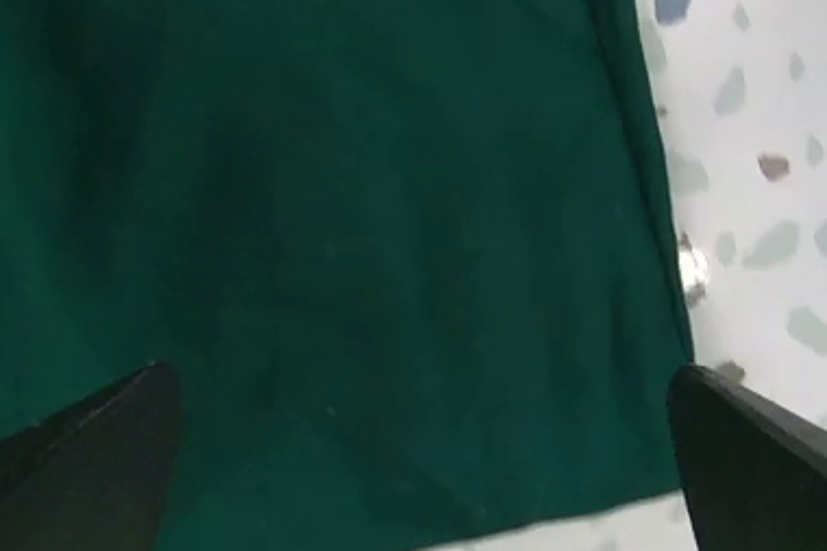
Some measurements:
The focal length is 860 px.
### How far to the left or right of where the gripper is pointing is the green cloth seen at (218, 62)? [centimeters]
left: 6.4 cm

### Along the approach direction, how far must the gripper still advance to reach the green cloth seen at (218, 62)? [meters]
about 0.137 m

